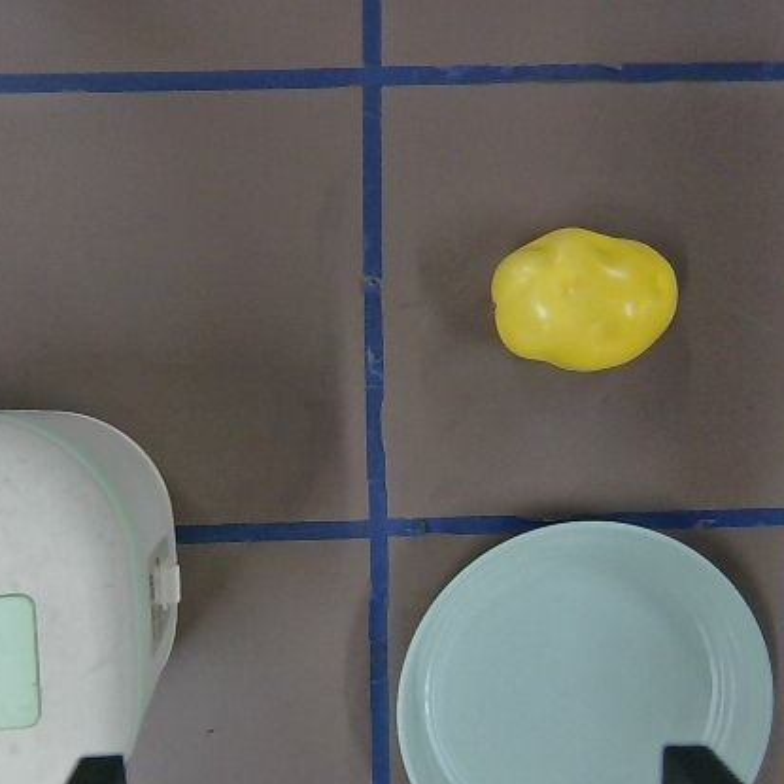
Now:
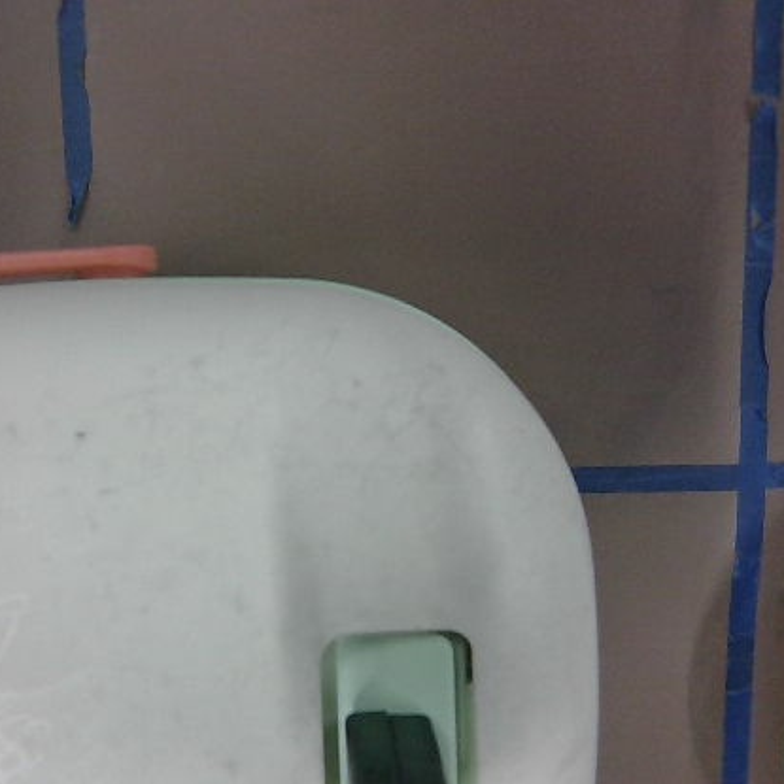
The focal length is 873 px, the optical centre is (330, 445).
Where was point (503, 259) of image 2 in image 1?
[203, 381]
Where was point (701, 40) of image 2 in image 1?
[328, 241]
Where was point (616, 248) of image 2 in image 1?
[278, 374]
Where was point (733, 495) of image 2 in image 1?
[367, 542]
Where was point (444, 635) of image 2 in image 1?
[19, 597]
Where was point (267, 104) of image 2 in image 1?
[41, 278]
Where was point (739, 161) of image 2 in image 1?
[357, 318]
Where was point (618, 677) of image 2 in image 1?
[293, 672]
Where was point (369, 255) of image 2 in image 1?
[112, 378]
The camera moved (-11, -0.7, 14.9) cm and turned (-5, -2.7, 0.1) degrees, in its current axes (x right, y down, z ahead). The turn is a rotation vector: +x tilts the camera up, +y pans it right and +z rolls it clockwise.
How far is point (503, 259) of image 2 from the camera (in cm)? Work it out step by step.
Same point in image 1: (203, 381)
Lens distortion: small
Without the rotation = (203, 381) rotated by (5, 2.7, -0.1) degrees = (244, 304)
Disparity in x = 244 − 503 = -259 px
Pixels from centre = 244 − 330 = -86 px
Depth = (focal length × move right − pixels from centre × move ahead) ÷ disparity = (873 × (-11) − (-86) × 14.9) ÷ (-259) = (-9603 − (-1281.4)) ÷ (-259) = -8321.6 ÷ (-259) = 32.1 cm
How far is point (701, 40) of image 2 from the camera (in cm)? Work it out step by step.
Same point in image 1: (328, 241)
Lens distortion: small
Without the rotation = (328, 241) rotated by (5, 2.7, -0.1) degrees = (369, 158)
Disparity in x = 369 − 701 = -332 px
Pixels from centre = 369 − 330 = 39 px
Depth = (focal length × move right − pixels from centre × move ahead) ÷ disparity = (873 × (-11) − 39 × 14.9) ÷ (-332) = (-9603 − 581.1) ÷ (-332) = -10184.1 ÷ (-332) = 30.7 cm
